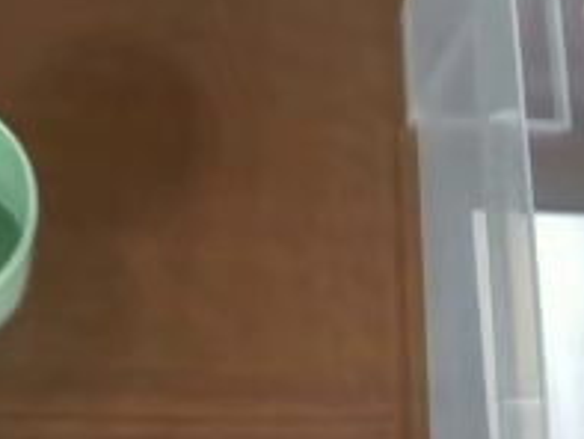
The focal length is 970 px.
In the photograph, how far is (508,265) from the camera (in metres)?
0.259

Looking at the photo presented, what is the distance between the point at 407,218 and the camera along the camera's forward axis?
411mm

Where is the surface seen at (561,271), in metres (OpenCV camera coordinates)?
(0.111, 0.022, 0.411)

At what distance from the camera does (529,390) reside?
9.72 inches

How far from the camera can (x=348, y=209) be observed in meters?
0.407

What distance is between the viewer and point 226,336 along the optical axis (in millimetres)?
379

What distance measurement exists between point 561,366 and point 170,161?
7.08 inches

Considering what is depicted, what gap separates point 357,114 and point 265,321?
0.336ft

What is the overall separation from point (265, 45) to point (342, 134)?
0.173 feet

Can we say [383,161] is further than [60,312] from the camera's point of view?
Yes

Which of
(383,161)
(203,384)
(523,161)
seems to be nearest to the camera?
(523,161)

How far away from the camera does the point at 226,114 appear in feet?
1.358

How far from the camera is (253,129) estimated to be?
1.355ft

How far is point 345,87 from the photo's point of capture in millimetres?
427

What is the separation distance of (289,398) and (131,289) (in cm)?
7.6

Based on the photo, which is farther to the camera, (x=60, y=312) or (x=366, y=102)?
(x=366, y=102)

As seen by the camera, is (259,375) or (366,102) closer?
(259,375)

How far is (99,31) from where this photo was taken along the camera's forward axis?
1.372 ft

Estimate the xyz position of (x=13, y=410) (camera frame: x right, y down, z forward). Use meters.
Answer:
(-0.106, 0.073, 0.355)

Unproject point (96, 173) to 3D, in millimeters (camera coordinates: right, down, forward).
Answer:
(-81, -19, 394)

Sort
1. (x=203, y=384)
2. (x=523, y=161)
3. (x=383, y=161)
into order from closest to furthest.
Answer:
(x=523, y=161) < (x=203, y=384) < (x=383, y=161)

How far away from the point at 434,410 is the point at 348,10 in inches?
7.16

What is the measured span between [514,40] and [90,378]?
199 millimetres
